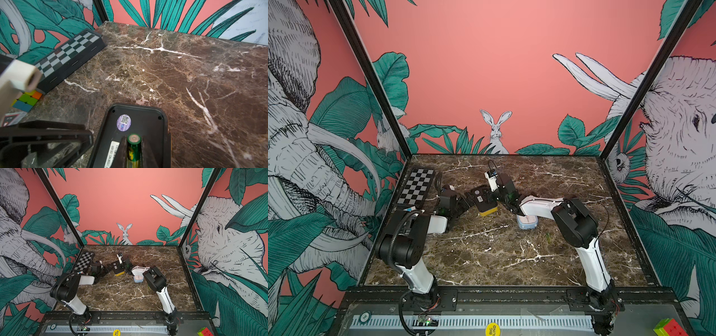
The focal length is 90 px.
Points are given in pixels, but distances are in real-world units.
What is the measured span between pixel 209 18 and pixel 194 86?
203mm

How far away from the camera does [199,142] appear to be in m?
0.140

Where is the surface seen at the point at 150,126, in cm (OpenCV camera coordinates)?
(2.5, 5.3, 13.4)

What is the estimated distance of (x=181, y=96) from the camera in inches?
7.22

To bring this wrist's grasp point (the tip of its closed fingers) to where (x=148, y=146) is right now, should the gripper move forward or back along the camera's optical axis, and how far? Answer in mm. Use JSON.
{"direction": "back", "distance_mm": 18}

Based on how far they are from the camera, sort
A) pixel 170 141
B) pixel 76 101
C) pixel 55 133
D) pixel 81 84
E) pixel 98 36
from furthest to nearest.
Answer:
pixel 98 36, pixel 81 84, pixel 76 101, pixel 170 141, pixel 55 133

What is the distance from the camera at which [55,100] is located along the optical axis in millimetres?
258

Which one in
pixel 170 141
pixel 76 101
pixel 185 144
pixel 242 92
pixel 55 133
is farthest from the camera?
pixel 76 101

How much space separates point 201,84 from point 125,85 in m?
0.161

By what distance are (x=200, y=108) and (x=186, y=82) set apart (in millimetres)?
54

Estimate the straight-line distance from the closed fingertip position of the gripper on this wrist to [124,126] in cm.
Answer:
4.9

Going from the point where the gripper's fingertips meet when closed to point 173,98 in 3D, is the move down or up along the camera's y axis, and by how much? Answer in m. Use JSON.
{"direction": "up", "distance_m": 0.029}

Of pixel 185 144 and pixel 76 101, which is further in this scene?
pixel 76 101

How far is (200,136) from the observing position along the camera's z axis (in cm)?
14.4

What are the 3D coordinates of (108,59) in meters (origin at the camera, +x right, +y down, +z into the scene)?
(-0.077, -0.081, 0.301)

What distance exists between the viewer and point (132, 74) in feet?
0.797

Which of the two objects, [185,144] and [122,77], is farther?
[122,77]

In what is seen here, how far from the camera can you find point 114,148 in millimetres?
129

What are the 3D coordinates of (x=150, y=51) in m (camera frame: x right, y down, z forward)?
(0.053, -0.094, 0.274)

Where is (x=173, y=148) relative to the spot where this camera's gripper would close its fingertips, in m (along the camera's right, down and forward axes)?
(0.061, 0.039, 0.049)

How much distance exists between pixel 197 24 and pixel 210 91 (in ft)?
0.700

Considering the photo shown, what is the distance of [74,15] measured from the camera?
1.345 ft

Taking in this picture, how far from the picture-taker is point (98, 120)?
0.648 ft

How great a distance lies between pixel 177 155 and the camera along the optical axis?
0.139 metres

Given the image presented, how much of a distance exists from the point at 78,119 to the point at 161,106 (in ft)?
0.593

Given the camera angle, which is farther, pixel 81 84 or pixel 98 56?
pixel 98 56

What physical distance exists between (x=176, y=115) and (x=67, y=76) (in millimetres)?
324
